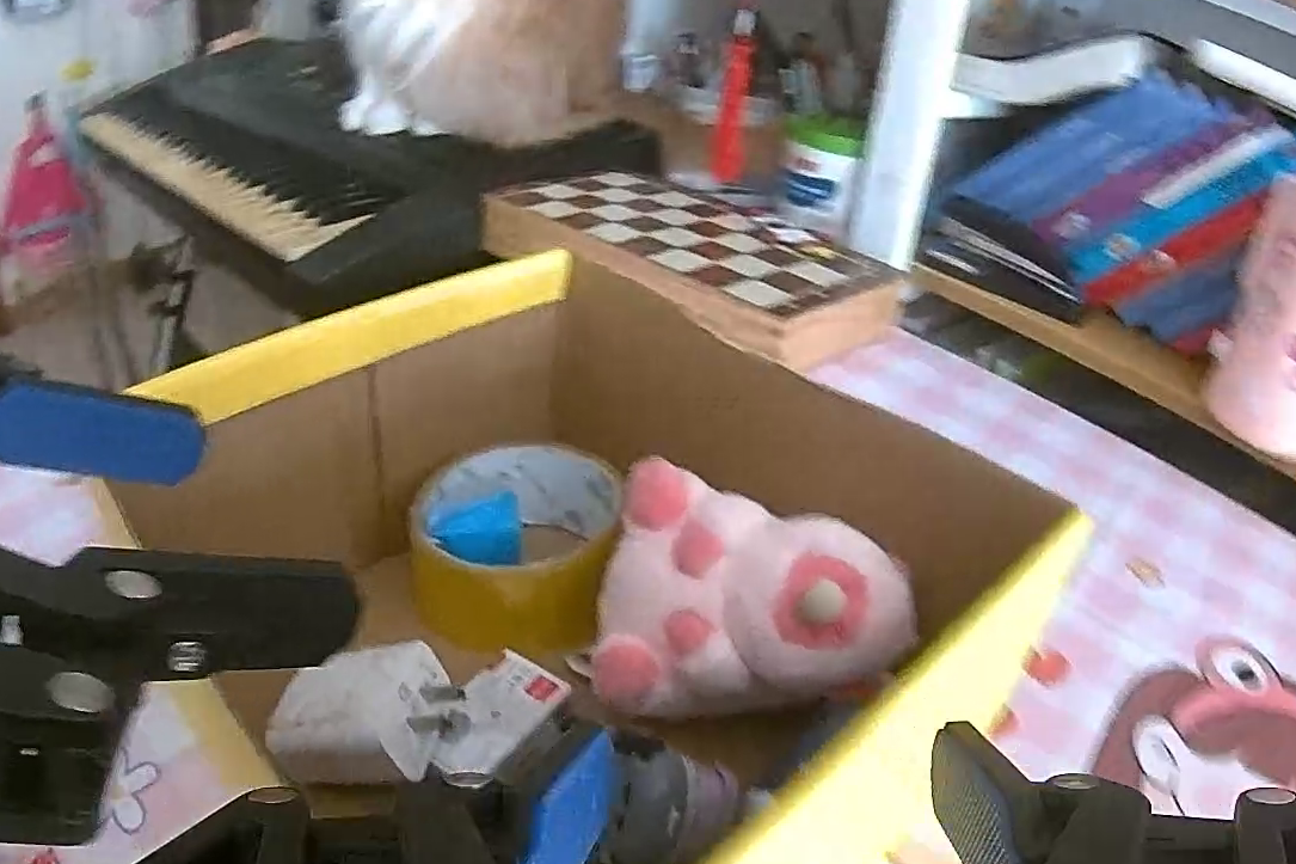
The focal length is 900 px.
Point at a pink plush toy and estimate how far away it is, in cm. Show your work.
Location: (730, 604)
Endpoints: (605, 576), (906, 648)
Size in the image = √((906 − 605)² + (648 − 576)²) = 309 px
Actual size ≈ 10.1 cm
Depth = focal length × actual size ÷ size in the image = 900 × 10.1 ÷ 309 = 29.4 cm
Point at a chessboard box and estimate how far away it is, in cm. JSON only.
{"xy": [763, 296], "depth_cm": 51.8}
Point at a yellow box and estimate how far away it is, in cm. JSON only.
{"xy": [332, 421], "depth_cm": 29.9}
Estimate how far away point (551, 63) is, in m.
0.657
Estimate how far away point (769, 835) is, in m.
0.153
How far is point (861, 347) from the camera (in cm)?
58.7
